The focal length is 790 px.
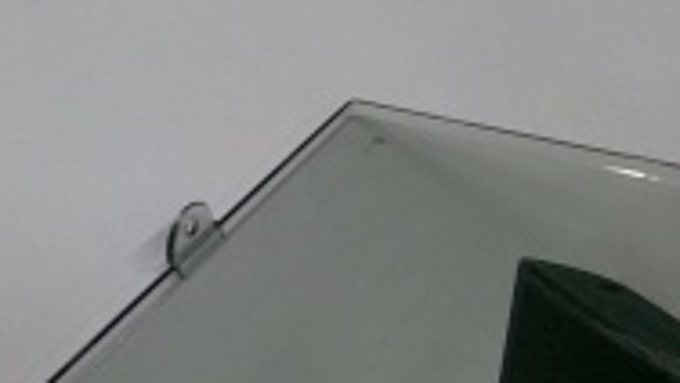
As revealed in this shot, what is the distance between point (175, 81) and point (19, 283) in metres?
0.104

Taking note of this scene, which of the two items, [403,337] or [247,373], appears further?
[403,337]

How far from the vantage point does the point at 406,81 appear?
0.304m

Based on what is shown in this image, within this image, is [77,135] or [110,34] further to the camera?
[110,34]

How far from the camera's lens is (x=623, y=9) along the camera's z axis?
0.398m

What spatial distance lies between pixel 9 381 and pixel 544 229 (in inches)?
6.65

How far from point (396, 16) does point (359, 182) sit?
11.3 centimetres

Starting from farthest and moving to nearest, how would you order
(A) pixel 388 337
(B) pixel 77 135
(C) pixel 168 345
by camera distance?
(B) pixel 77 135
(A) pixel 388 337
(C) pixel 168 345

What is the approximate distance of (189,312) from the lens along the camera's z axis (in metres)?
0.192

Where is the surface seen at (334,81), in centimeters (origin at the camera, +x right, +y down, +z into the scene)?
(-0.3, -3.9, 29.0)

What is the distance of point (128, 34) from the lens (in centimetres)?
27.7

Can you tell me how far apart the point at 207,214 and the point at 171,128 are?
41 millimetres

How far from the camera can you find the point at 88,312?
182 mm

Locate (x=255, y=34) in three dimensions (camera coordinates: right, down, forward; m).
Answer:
(-0.033, -0.059, 0.300)

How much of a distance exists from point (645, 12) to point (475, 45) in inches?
4.18

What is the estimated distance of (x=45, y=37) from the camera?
0.262 m

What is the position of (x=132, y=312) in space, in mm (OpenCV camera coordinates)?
(-51, 30, 186)

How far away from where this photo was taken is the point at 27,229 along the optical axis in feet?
0.640

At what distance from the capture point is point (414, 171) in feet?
0.862

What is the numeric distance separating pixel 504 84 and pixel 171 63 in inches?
5.05

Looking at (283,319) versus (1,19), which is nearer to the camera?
(283,319)

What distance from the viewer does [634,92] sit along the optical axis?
34.1cm

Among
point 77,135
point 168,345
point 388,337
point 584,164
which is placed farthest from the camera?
point 584,164
